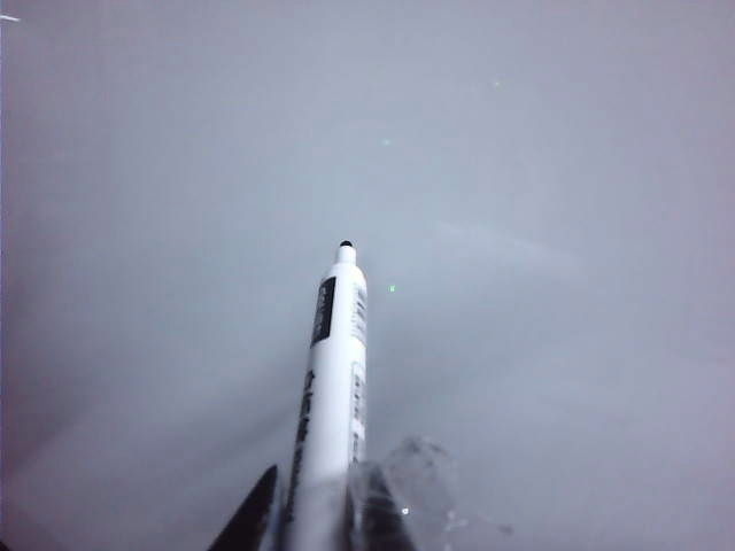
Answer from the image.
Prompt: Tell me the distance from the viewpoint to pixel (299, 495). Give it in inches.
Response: 3.7 in.

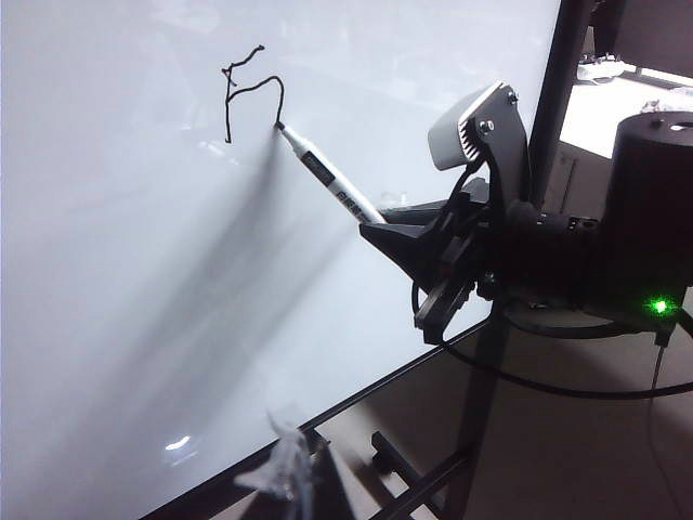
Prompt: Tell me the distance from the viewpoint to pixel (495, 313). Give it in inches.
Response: 28.7 in.

